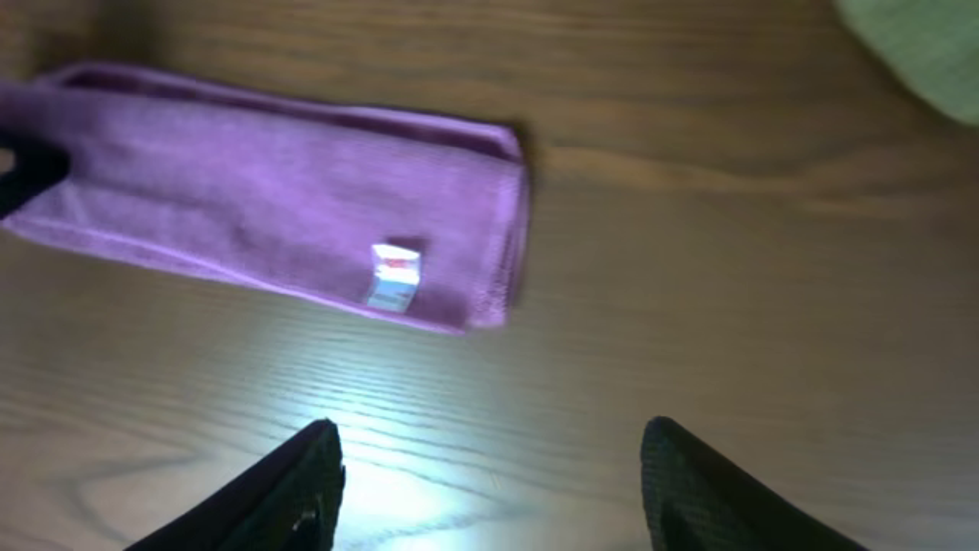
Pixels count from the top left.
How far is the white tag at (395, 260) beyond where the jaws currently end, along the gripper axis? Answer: Still 18 cm.
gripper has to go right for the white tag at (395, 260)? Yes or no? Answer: No.
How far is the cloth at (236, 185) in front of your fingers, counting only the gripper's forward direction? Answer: 21 cm in the pointing direction.
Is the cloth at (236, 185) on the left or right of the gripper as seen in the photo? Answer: Left, I think.
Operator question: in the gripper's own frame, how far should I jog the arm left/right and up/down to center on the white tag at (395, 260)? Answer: Go 5 cm left and 4 cm down.
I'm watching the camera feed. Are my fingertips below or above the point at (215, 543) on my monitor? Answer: In the camera image, the fingertips are above the point at (215, 543).
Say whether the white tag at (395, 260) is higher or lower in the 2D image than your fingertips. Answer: In the 2D image, the white tag at (395, 260) appears higher than the fingertips.
